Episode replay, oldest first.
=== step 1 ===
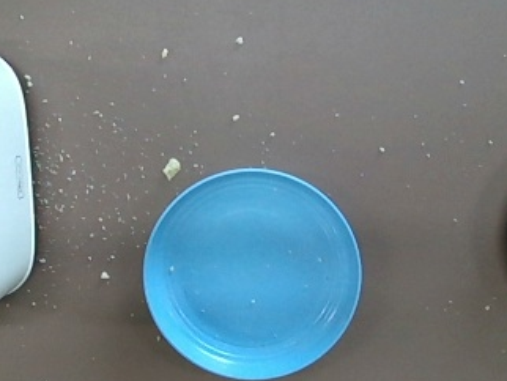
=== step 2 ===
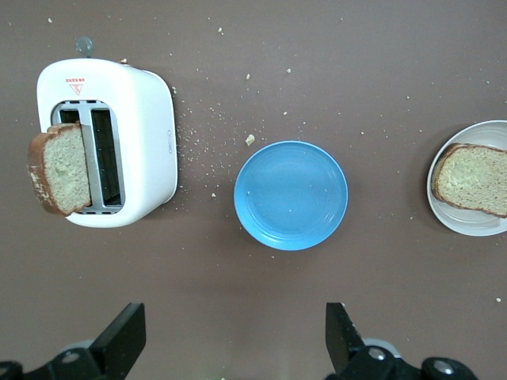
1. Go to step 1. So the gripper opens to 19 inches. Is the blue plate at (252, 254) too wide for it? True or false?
False
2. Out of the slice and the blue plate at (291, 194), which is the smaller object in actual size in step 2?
The slice
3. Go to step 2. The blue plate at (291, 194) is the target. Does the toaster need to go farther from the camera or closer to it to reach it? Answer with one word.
Farther
